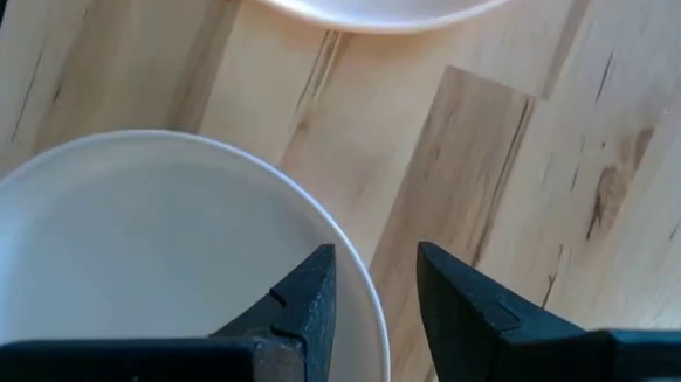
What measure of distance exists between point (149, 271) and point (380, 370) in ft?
0.369

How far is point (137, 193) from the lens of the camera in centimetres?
16.7

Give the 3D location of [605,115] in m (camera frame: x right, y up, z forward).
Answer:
(0.108, 0.031, 0.154)

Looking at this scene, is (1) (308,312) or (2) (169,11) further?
(2) (169,11)

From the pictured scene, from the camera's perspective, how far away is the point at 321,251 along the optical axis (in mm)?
98

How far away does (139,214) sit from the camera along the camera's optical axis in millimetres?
168

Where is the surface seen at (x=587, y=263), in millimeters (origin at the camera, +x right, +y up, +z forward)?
(105, -31, 159)

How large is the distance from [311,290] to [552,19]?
0.149 metres

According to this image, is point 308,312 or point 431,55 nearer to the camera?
point 308,312

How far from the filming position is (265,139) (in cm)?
16.2

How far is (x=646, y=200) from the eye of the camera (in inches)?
6.13

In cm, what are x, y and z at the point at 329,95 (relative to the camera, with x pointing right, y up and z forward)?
(-0.5, 4.0, 15.9)

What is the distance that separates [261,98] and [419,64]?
0.220ft

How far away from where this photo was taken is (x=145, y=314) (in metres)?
0.172

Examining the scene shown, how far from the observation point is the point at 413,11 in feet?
0.486

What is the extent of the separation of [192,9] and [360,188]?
103mm

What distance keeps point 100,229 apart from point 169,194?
0.037m

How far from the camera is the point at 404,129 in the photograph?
15.9 centimetres

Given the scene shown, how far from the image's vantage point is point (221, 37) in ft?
0.524

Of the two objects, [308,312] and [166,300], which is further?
[166,300]

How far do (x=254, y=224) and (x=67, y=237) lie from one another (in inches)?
3.43
